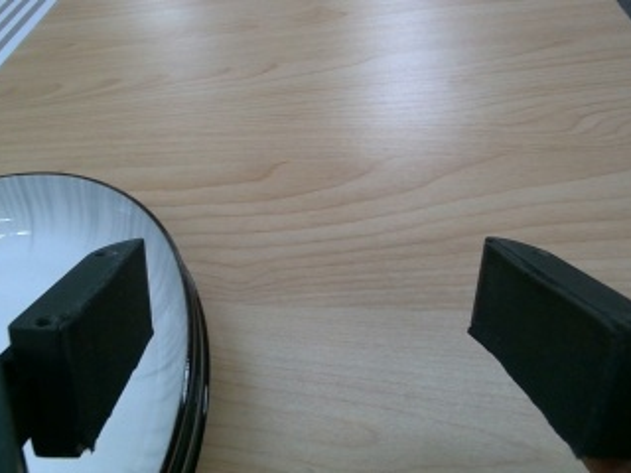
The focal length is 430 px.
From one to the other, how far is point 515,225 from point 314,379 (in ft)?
0.35

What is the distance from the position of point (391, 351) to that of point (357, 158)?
0.343ft

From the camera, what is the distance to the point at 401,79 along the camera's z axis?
0.26 meters

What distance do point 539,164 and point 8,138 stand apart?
32.2cm

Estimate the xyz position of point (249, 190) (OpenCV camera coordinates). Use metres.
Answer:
(-0.035, -0.024, 0.220)

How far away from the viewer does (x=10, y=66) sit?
33.7cm

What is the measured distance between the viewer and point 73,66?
324 millimetres

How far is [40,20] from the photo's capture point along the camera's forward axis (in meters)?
0.39

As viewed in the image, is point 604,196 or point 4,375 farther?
point 604,196

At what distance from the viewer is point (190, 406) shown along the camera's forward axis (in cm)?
9.4

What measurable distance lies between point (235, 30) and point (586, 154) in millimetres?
250

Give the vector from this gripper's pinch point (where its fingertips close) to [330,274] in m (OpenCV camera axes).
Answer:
(0.007, 0.010, 0.072)

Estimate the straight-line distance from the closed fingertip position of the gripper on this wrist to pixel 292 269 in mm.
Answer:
77

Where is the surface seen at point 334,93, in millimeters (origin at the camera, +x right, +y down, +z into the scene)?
(11, -87, 262)

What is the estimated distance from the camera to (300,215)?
0.21m

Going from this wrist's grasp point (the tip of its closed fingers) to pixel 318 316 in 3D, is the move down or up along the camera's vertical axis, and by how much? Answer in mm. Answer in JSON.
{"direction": "down", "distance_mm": 26}

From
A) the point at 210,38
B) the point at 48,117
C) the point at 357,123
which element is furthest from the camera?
the point at 210,38

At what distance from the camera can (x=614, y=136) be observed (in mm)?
216

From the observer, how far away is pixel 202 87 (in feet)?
0.93

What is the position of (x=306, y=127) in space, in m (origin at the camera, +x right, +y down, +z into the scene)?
(-0.006, -0.062, 0.245)

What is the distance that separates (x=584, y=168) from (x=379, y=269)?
0.11m

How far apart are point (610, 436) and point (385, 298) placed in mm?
109

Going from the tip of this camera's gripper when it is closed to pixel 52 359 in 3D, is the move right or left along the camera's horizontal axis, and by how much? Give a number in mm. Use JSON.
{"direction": "left", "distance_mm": 38}

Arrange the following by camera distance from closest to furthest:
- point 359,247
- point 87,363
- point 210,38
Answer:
point 87,363 → point 359,247 → point 210,38

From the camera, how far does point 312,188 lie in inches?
8.50

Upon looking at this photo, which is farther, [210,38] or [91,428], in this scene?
[210,38]

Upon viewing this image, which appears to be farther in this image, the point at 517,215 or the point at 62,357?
the point at 517,215
